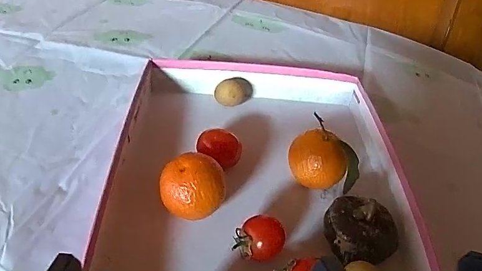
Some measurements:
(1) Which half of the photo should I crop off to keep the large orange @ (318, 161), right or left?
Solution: Left
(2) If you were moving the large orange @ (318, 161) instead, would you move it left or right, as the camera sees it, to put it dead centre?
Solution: Left
